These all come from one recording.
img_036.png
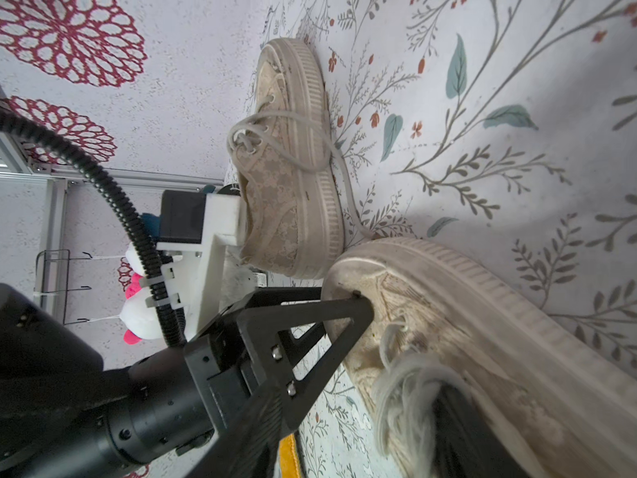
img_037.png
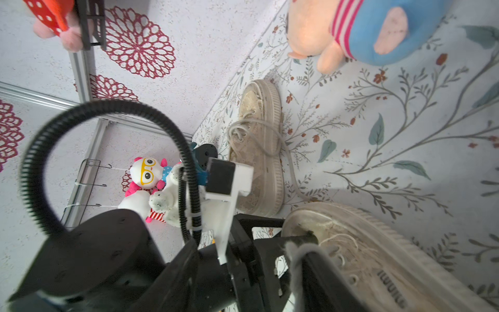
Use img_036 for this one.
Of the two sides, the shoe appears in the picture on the right.
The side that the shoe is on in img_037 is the right.
